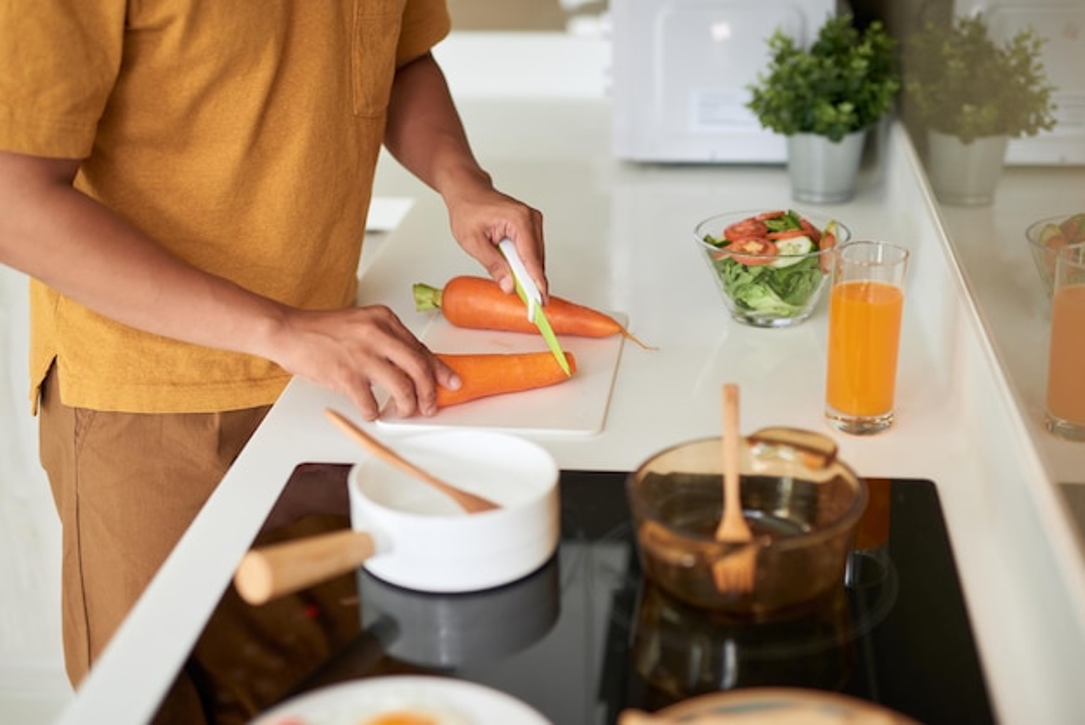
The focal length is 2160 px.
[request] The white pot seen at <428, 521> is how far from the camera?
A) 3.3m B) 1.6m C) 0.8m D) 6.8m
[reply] B
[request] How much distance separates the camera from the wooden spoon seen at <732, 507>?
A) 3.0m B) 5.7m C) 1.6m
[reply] C
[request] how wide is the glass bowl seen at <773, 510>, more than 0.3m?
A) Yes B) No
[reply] B
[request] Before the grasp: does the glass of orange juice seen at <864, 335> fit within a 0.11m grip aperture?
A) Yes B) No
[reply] A
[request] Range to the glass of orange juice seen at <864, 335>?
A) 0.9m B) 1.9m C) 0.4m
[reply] B
